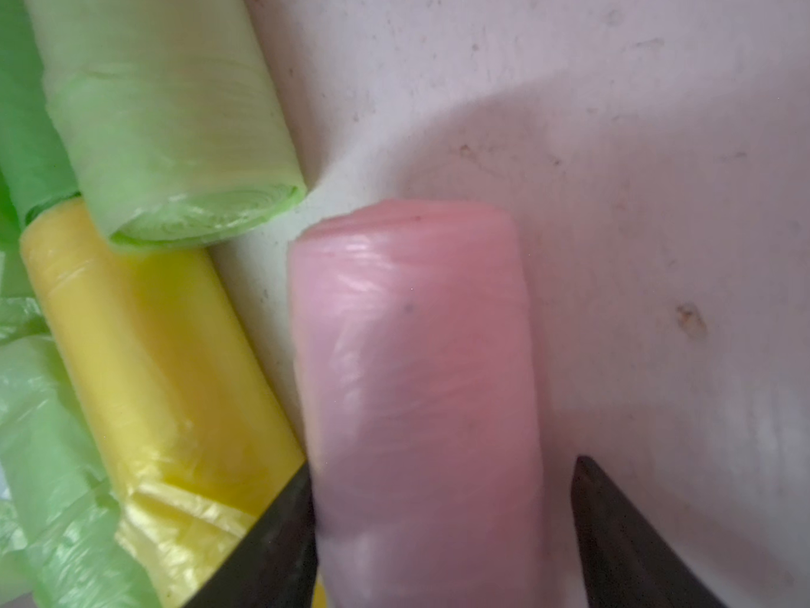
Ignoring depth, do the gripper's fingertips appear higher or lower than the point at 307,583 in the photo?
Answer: higher
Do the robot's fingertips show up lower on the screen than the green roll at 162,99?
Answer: yes
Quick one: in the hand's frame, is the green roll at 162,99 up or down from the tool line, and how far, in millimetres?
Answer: up 76 mm
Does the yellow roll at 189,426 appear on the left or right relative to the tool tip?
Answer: left
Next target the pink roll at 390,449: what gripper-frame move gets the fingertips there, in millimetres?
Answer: left 11 mm; up 26 mm; back 13 mm
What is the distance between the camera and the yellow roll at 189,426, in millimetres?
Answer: approx. 111 mm
